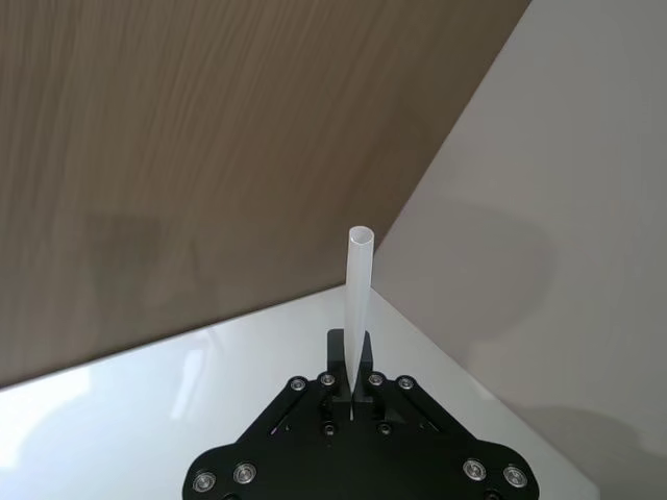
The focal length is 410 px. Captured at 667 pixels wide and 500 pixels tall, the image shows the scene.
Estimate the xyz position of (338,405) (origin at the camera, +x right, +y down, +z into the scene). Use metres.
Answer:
(0.002, 0.055, 0.146)

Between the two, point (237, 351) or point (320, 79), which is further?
point (237, 351)

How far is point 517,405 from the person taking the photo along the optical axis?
2.003 feet

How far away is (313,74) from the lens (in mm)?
365

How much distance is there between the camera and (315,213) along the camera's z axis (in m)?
0.513

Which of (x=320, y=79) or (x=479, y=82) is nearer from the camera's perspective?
(x=320, y=79)

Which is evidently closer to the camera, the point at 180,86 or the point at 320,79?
the point at 180,86

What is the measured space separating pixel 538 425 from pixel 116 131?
25.33 inches

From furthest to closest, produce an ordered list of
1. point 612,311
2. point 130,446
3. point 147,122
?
point 612,311, point 130,446, point 147,122

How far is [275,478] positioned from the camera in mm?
113

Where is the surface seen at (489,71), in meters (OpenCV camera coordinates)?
(0.225, -0.260, 0.584)

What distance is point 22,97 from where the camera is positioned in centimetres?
22.1

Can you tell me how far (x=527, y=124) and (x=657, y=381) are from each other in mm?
366

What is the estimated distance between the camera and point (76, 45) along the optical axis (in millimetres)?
222

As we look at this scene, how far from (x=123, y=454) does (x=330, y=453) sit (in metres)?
0.286

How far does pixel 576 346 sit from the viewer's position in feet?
1.816

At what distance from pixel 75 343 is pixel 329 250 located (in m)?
0.342

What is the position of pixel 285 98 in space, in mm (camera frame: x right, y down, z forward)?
(-42, -136, 361)

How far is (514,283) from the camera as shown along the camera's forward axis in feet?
1.959

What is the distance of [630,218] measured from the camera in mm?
500

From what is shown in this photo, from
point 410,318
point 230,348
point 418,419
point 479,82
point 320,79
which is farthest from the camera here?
point 410,318

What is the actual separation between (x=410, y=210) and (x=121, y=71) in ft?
1.683

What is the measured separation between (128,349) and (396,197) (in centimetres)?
43.1
